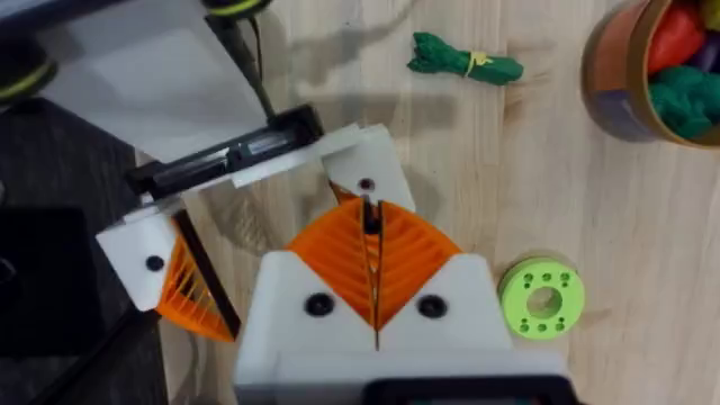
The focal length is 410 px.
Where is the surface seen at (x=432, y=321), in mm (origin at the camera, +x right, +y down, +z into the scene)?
(20, 38, 125)

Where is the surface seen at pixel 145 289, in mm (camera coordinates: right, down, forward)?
(-129, 55, 242)

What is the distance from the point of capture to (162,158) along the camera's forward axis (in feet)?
0.66

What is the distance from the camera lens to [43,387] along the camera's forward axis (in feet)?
4.94

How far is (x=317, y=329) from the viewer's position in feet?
0.41

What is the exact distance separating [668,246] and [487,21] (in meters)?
0.31

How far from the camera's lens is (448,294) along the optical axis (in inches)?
5.34

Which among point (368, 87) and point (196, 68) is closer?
point (196, 68)

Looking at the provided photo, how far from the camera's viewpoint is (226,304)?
0.27 m

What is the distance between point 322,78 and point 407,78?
8.2cm

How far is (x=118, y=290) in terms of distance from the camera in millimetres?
1414

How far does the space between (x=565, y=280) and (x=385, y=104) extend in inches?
10.24

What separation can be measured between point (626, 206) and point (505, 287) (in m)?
0.15

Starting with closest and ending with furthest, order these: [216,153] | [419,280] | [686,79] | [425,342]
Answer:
[425,342] → [419,280] → [216,153] → [686,79]

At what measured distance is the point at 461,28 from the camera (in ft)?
1.27

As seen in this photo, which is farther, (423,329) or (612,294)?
(612,294)

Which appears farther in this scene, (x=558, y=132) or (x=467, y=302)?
(x=558, y=132)

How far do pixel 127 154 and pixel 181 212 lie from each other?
1.25 meters

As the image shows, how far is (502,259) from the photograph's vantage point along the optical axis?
43.8 cm

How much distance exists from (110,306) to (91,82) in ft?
5.16

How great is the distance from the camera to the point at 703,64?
35.8cm

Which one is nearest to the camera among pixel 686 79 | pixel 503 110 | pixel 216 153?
pixel 216 153

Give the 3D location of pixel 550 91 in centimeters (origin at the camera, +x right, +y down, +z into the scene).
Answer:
(18.3, -10.3, 40.5)
